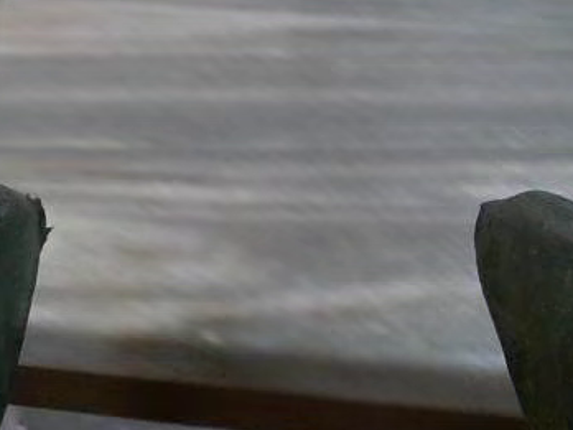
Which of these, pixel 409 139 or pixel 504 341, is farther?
pixel 409 139

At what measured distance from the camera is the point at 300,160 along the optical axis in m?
0.194

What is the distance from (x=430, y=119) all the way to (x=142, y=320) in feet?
0.404

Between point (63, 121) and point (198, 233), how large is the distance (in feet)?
0.206

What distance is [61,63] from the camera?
0.220 m

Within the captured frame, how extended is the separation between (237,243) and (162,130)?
52 millimetres

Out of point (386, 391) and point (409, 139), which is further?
point (409, 139)

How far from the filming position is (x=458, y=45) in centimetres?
26.7

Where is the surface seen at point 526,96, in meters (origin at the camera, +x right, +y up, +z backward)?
(0.083, 0.042, -0.241)

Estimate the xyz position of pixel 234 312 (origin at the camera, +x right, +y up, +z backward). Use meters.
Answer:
(-0.011, -0.021, -0.146)

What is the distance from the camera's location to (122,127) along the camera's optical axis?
0.196 metres

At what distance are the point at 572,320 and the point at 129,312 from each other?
0.300 ft

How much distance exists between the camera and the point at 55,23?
0.789ft

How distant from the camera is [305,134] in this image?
0.672 ft

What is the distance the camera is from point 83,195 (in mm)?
169

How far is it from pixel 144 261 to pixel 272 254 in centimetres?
3.1

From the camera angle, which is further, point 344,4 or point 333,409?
point 344,4

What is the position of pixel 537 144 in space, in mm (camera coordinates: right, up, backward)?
(79, 22, -217)

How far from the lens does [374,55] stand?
0.827 ft

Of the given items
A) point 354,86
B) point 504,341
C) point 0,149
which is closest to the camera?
point 504,341

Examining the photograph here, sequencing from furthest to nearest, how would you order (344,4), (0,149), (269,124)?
1. (344,4)
2. (269,124)
3. (0,149)

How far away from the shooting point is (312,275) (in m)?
0.158
